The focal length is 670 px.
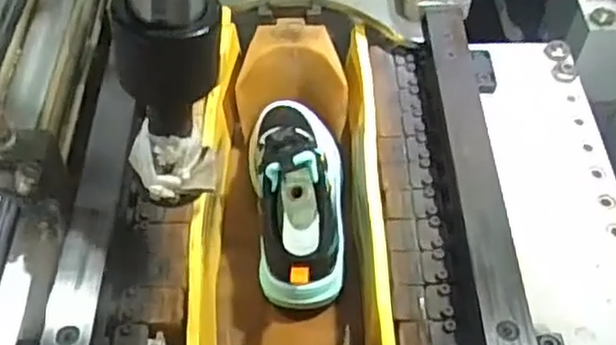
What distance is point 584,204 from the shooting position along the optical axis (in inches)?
22.41

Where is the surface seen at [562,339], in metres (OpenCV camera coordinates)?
(0.181, 0.119, 0.477)

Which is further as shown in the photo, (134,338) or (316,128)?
(316,128)

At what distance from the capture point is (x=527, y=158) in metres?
0.609

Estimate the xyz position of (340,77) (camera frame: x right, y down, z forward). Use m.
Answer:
(0.031, -0.092, 0.664)

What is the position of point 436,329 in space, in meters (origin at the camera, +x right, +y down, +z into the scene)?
(0.093, 0.115, 0.489)

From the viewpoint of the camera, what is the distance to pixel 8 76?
0.539 m

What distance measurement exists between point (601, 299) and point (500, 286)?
0.329ft

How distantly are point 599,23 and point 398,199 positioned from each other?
31.6 cm

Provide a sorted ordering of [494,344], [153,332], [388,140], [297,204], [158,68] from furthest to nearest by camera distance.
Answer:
[388,140]
[297,204]
[153,332]
[494,344]
[158,68]

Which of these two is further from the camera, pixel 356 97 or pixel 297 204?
pixel 356 97

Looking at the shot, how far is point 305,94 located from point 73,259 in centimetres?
33.9

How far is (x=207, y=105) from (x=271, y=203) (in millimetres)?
129

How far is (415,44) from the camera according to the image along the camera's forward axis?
0.662 meters

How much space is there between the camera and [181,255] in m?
0.528

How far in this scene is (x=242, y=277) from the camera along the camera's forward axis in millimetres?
608

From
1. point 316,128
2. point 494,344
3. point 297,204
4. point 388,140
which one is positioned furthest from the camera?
point 316,128

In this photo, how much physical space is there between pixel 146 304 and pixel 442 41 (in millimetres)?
355

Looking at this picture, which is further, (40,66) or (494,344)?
(40,66)

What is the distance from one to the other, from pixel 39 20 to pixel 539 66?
1.539ft

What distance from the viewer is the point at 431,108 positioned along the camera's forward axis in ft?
2.045

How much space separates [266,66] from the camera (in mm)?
667

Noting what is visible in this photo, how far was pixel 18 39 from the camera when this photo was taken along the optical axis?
0.581 meters
